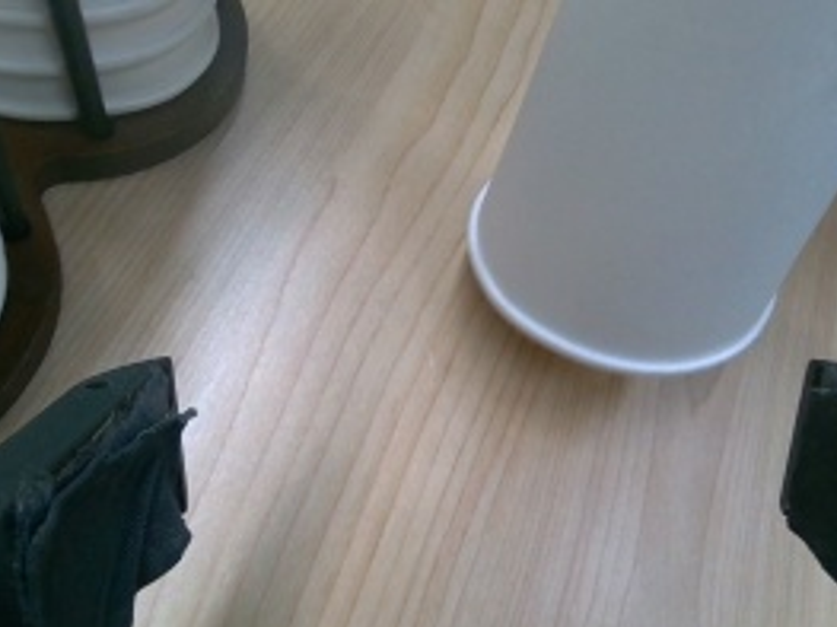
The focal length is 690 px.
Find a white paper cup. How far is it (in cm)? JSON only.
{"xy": [708, 103], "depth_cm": 12.5}
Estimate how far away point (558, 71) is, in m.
0.145
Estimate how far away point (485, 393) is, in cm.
19.2
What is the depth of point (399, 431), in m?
0.180
